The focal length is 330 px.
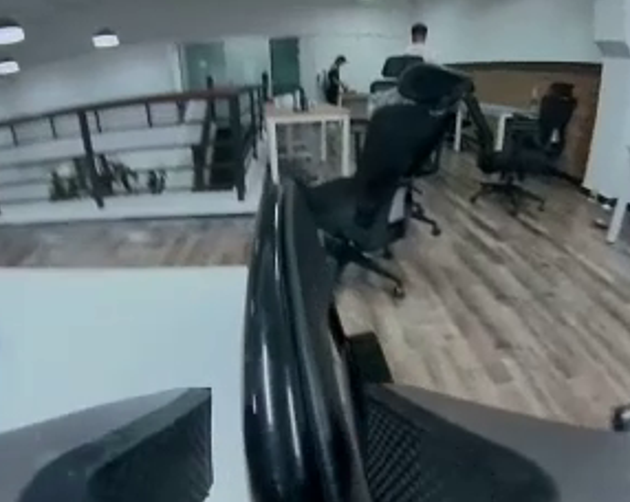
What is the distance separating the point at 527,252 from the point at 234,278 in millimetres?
2320

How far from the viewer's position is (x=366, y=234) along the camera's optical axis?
1500 mm

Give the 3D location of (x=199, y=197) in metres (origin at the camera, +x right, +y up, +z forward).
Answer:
(-1.094, 0.507, 3.004)

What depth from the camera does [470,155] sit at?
494.4 cm

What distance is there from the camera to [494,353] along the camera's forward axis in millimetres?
1379

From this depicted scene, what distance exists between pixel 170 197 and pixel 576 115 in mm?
4770

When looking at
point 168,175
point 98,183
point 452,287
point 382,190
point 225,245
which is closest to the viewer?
point 382,190

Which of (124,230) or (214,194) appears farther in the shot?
(214,194)

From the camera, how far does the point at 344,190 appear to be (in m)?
1.49

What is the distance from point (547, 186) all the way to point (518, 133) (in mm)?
748

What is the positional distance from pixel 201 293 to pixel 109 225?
2.70m

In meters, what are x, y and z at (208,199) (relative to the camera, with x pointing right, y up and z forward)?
(-0.982, 0.473, 2.936)

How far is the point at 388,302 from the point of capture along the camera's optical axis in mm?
1732

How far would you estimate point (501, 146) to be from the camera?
12.898ft

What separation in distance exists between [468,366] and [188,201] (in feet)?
8.51

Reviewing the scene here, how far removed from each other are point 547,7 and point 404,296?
444.0 cm

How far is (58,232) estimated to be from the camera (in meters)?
2.52

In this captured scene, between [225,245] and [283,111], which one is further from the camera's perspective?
[283,111]

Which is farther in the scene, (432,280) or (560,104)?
(560,104)

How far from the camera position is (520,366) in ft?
4.25

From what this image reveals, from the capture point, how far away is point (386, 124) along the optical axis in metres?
1.12

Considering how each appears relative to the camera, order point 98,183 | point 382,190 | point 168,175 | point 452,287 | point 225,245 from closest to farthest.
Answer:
point 382,190 → point 452,287 → point 225,245 → point 98,183 → point 168,175

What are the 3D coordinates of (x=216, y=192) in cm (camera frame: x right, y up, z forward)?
(-94.3, 56.0, 308.2)
